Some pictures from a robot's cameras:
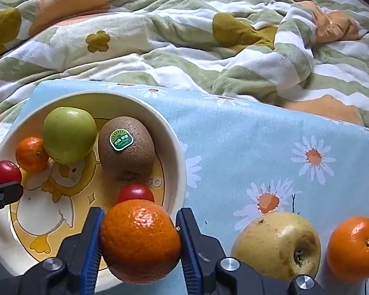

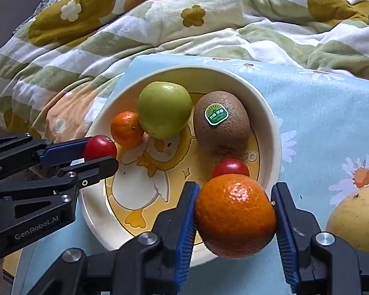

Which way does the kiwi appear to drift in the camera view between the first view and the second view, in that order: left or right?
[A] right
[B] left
A
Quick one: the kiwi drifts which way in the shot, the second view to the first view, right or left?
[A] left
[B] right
A
